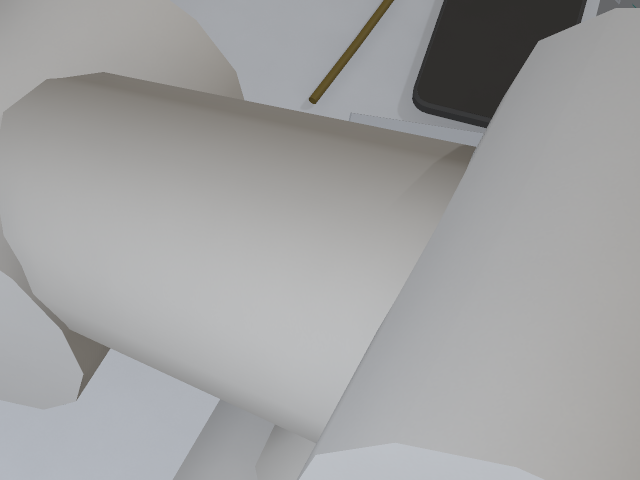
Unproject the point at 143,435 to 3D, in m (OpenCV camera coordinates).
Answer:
(-0.078, 0.087, 0.692)

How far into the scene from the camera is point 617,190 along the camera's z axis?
303 mm

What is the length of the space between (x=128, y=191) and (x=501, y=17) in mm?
437

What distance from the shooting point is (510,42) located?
816 millimetres

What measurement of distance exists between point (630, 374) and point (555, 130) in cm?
6.4

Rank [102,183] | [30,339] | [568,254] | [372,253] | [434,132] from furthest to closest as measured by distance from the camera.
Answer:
[434,132], [30,339], [102,183], [372,253], [568,254]

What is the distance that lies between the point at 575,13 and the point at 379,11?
104 millimetres

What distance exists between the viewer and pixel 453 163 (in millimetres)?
362

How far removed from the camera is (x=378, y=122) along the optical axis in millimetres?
752

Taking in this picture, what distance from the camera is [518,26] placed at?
2.697ft

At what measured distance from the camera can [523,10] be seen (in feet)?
2.718

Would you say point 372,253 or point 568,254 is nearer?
point 568,254

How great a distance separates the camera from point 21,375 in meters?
0.531

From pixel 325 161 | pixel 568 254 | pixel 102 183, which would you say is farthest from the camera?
pixel 102 183

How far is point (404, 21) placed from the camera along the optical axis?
0.833 metres

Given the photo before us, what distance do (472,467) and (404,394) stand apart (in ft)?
0.074

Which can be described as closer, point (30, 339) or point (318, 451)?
point (318, 451)

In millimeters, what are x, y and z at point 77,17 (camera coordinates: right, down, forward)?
(-81, -74, 520)

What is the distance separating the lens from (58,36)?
515mm

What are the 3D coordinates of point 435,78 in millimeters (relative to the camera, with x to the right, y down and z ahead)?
(59, -83, 801)

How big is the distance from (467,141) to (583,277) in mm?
459

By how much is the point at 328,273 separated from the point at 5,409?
375 mm
